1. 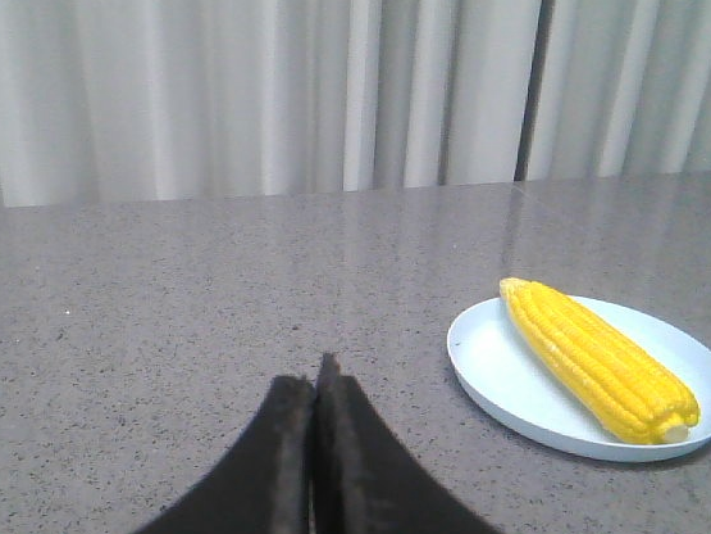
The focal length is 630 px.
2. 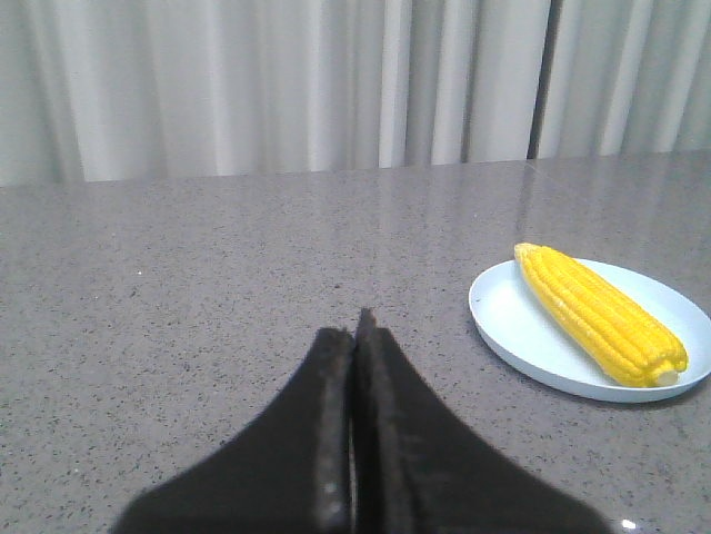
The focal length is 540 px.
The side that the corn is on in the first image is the right.
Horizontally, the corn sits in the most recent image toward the right.
